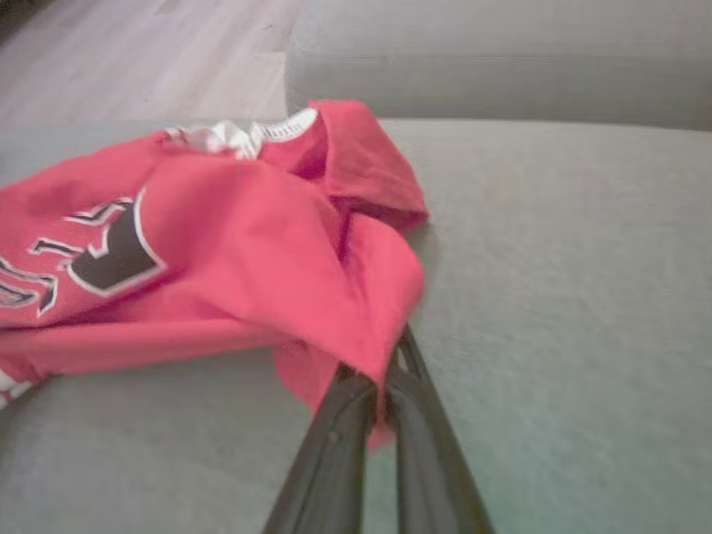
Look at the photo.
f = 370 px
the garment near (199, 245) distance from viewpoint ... 18 centimetres
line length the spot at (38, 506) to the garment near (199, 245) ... 17 centimetres
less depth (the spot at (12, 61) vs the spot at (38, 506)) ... the spot at (38, 506)
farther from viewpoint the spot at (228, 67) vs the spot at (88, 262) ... the spot at (228, 67)
